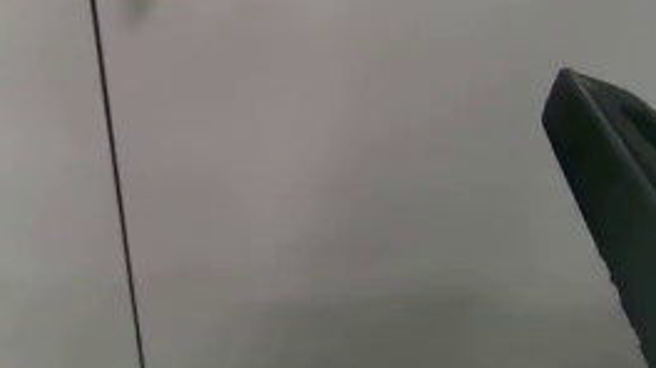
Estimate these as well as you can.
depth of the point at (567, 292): 58.8 centimetres
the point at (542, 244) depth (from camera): 54.0 centimetres
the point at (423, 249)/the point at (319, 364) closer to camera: the point at (423, 249)
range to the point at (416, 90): 42.2 centimetres
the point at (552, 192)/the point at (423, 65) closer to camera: the point at (423, 65)
